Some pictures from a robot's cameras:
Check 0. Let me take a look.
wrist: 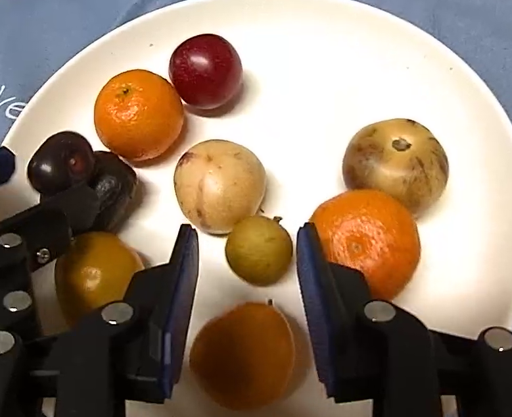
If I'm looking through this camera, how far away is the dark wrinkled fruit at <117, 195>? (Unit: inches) 6.7 inches
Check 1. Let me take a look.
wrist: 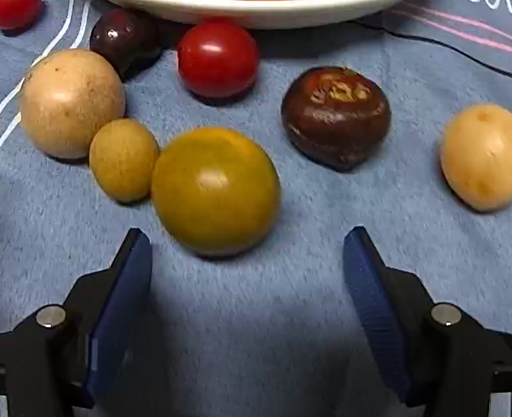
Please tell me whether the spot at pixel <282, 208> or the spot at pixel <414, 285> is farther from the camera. the spot at pixel <282, 208>
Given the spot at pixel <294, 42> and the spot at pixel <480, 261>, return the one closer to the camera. the spot at pixel <480, 261>
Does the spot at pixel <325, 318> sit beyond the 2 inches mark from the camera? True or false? true
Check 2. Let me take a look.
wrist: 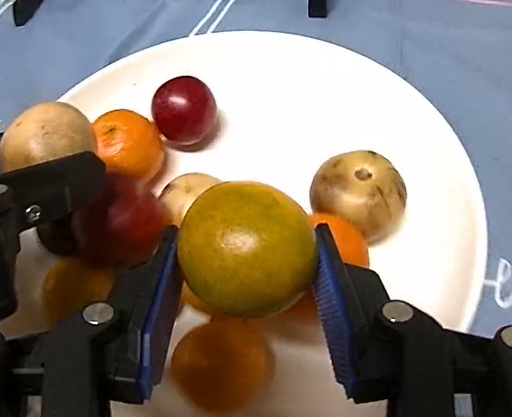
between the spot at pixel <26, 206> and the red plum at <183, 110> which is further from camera the red plum at <183, 110>
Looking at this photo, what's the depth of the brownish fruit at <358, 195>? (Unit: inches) 6.8 inches
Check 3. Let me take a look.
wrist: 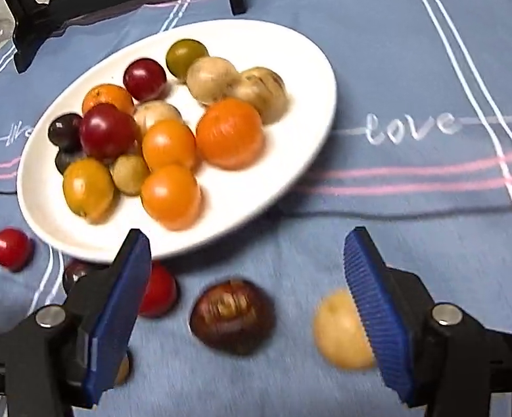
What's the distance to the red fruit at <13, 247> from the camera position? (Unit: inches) 10.0 inches
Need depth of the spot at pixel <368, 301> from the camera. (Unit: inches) 3.9 inches
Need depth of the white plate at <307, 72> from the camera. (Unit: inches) 11.3 inches
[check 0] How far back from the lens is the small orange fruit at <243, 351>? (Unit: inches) 4.9 inches
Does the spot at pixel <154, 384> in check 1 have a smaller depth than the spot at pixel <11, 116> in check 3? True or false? true
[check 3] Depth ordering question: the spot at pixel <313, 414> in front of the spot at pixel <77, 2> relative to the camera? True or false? true
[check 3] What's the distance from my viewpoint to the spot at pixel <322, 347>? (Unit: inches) 6.8 inches
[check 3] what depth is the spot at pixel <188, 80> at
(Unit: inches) 12.0 inches
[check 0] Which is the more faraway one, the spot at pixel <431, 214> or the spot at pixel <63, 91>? the spot at pixel <63, 91>
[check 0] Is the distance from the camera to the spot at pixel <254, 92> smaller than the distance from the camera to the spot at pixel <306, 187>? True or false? false
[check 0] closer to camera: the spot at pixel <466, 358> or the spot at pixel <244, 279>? the spot at pixel <466, 358>
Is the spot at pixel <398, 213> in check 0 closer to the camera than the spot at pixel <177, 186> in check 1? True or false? false
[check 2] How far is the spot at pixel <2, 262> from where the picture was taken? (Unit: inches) 2.8 inches
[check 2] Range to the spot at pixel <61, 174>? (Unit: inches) 4.6 inches
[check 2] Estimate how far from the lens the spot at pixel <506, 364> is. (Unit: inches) 2.5 inches
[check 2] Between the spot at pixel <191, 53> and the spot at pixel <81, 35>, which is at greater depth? the spot at pixel <81, 35>
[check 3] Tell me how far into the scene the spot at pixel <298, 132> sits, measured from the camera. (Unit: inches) 10.6 inches
